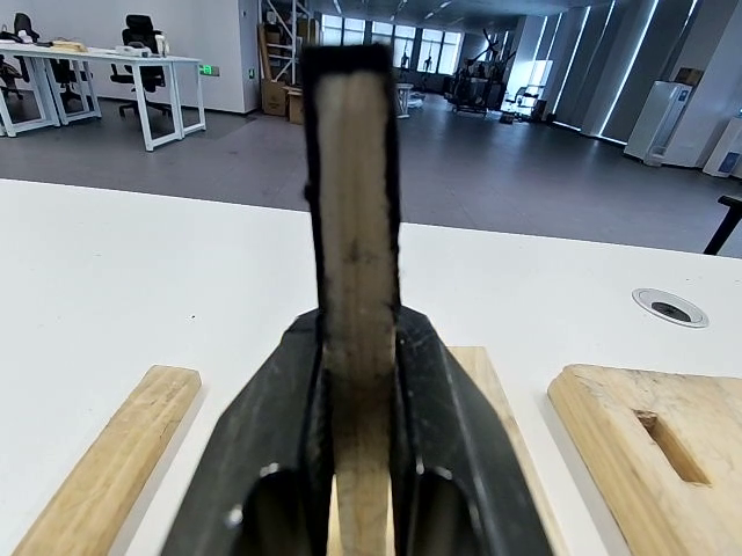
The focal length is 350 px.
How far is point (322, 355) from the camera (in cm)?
6.7
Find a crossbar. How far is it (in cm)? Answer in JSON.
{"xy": [355, 231], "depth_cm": 5.4}
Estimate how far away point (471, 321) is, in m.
0.26
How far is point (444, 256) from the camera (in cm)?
34.2
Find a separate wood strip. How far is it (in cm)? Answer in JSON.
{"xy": [104, 475], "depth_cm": 12.8}
